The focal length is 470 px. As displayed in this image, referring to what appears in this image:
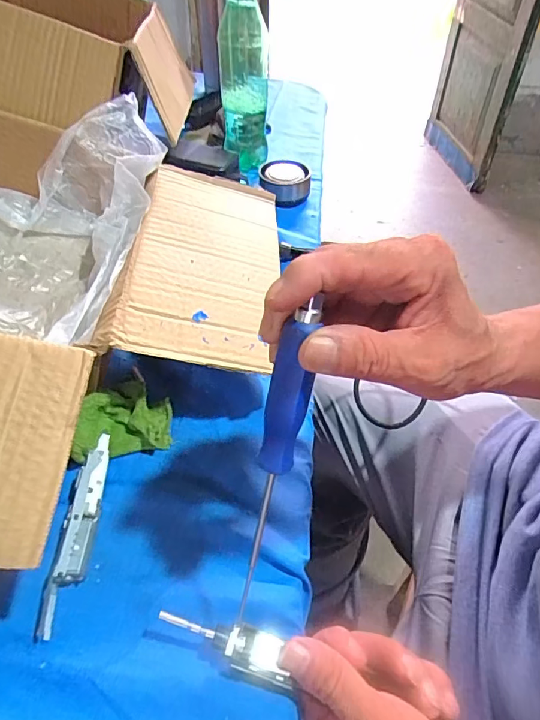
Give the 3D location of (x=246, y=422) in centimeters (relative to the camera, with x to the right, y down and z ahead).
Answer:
(-1.8, 5.0, 38.8)

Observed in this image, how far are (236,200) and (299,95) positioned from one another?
1.604 ft

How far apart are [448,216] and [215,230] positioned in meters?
1.458

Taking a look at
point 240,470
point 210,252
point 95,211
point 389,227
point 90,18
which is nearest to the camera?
point 240,470

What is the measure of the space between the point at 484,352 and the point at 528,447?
268mm

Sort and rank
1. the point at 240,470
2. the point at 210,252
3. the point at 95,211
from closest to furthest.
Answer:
the point at 240,470
the point at 210,252
the point at 95,211

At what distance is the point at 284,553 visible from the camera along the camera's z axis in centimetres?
32.1

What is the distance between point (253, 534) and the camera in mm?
325

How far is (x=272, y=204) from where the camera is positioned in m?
0.491

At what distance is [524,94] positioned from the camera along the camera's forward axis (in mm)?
1624

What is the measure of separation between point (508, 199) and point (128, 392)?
70.15 inches

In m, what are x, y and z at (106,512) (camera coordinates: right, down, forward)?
(-0.110, 0.103, 0.338)

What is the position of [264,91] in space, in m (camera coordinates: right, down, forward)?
(-0.008, -0.356, 0.600)

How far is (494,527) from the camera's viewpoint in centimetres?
39.9

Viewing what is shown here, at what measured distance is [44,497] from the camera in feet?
0.880

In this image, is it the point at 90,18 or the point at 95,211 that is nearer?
the point at 95,211

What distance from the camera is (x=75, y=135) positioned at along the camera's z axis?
0.433 metres

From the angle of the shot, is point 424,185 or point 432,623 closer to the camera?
point 432,623

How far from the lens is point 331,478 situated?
0.592 metres

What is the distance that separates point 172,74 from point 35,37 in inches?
7.22

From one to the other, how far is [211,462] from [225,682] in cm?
13.4

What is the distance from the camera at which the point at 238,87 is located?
594mm

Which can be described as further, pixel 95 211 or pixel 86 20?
pixel 86 20
